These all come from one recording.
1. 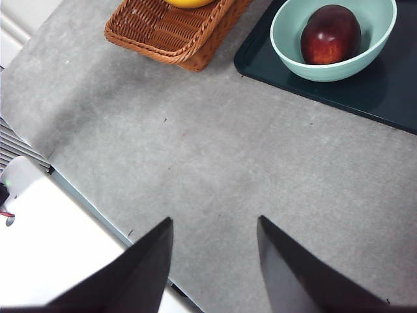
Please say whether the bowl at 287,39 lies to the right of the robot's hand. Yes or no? Yes.
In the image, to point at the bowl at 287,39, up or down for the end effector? That's a move up.
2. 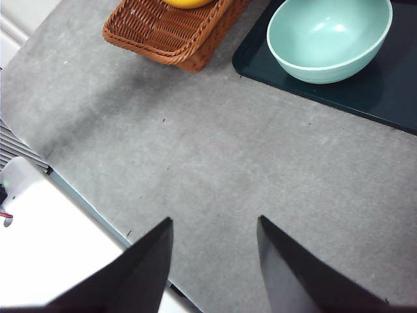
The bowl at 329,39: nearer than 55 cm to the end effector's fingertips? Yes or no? Yes.
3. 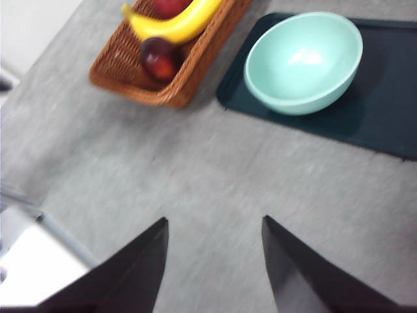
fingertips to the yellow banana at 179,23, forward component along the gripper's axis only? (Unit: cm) Around 38.3 cm forward.
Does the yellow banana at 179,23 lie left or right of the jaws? Left, judging by the image.
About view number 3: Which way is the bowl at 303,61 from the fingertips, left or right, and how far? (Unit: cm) 11.2 cm right or so.
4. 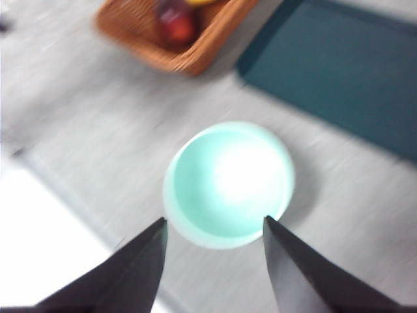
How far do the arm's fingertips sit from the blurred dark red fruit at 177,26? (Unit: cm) Distance is 32.4 cm.
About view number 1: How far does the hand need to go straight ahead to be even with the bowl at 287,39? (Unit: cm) 26.5 cm forward.
